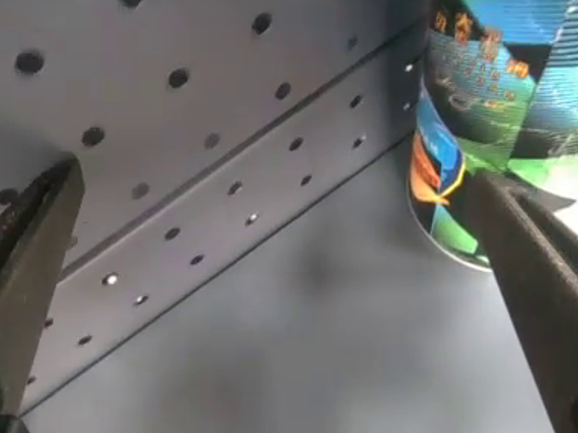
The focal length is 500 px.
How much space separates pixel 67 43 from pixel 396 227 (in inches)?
4.98

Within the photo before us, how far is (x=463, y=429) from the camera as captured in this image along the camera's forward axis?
154mm

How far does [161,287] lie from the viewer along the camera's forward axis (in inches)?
6.93

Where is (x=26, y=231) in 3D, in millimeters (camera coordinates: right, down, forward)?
(-52, 3, 94)

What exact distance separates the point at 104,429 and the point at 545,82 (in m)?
0.168

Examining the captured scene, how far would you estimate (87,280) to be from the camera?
15.3 cm

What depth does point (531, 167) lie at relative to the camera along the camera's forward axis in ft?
0.437

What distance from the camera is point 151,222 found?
0.498 feet

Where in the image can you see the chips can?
(524, 55)

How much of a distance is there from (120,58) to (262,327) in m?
0.104

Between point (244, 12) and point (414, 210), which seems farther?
point (414, 210)

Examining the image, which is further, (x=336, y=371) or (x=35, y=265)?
(x=336, y=371)

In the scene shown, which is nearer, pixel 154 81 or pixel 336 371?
pixel 154 81

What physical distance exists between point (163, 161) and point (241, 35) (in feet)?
0.136

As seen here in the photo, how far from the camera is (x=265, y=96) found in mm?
147

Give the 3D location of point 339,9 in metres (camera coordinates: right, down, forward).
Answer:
(0.014, -0.058, 0.141)

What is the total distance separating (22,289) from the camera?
0.290 ft

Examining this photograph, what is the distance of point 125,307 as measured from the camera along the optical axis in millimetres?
172
